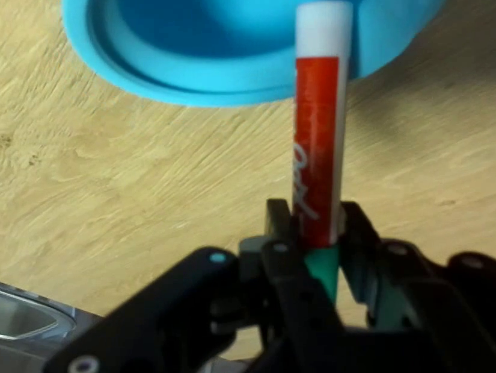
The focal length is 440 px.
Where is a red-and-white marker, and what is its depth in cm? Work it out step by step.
Pixel: (324, 17)
Opposite edges: (311, 248), (325, 0)
Size in pixels = √((325 - 311)² + (248 - 0)²) = 248 px
Actual size ≈ 7.9 cm
Depth = focal length × actual size / size in pixels = 440 × 7.9 / 248 = 14.0 cm
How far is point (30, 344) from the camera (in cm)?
95.7
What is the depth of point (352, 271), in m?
0.147
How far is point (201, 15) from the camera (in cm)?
18.2
